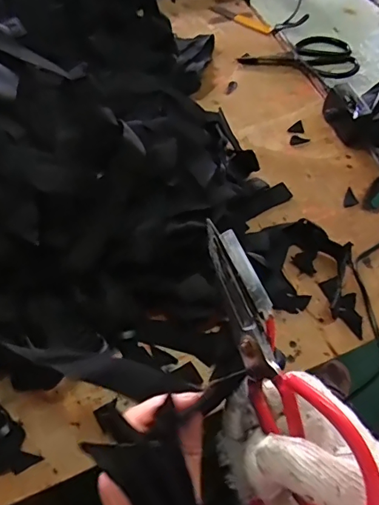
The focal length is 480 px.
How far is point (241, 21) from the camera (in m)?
0.761
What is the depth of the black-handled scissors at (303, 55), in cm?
71.6
